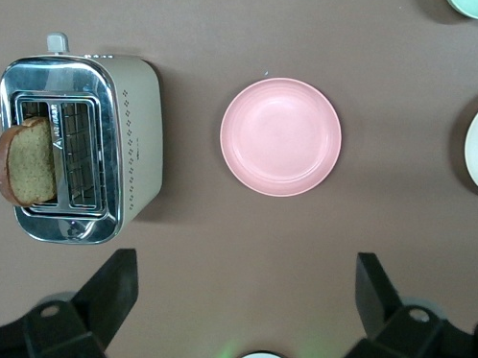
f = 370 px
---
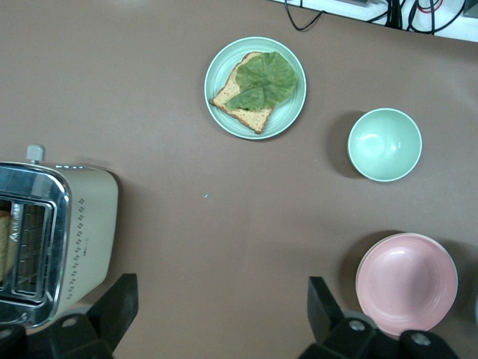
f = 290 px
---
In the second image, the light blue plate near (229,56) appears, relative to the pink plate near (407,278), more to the left.
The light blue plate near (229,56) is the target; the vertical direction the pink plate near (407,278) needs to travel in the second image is up.
